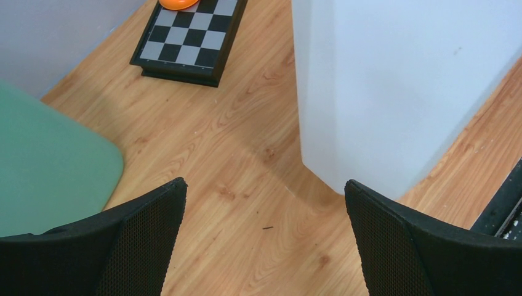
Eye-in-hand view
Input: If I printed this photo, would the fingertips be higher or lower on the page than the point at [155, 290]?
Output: The fingertips are higher in the photo.
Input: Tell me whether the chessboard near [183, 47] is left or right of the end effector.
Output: Relative to the end effector, the chessboard near [183, 47] falls on the left.
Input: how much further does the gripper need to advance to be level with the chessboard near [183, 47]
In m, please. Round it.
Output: The forward offset of the chessboard near [183, 47] from the gripper's fingertips along the approach axis is 0.34 meters.
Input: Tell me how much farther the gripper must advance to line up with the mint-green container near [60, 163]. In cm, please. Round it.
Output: The approach-axis offset between the TCP and the mint-green container near [60, 163] is 11 centimeters.
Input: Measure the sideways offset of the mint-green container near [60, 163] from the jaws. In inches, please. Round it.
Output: Compared with the fingertips, the mint-green container near [60, 163] sits off to the side by 10 inches left.
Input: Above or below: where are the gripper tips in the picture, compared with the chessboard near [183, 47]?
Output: In the picture, the gripper tips are below the chessboard near [183, 47].
